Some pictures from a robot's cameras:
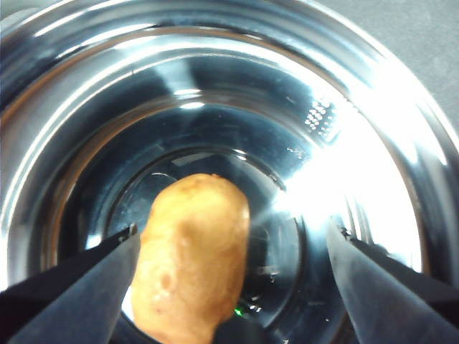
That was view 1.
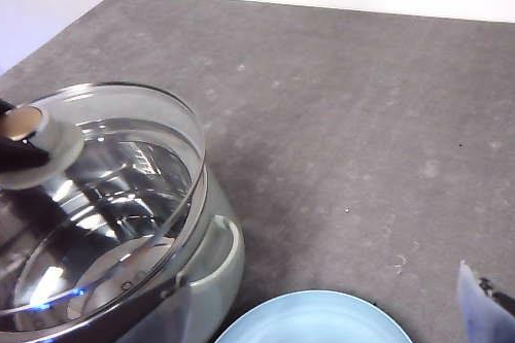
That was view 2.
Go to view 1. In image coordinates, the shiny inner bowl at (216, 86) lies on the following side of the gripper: left.
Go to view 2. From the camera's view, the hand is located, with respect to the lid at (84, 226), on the right.
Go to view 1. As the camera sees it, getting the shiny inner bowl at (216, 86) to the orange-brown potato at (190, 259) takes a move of 9 mm to the left, 89 mm down and 48 mm back.
